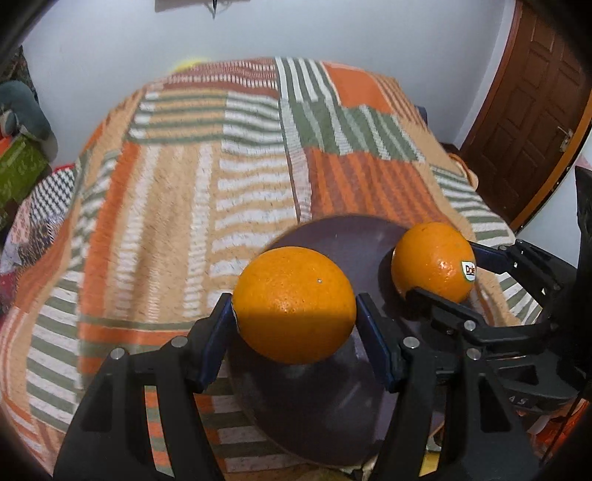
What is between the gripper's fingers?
an orange
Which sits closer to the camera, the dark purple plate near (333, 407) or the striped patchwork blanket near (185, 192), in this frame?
the dark purple plate
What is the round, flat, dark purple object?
a plate
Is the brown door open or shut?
The brown door is shut.
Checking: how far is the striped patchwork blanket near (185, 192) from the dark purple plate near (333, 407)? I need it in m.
0.222 m
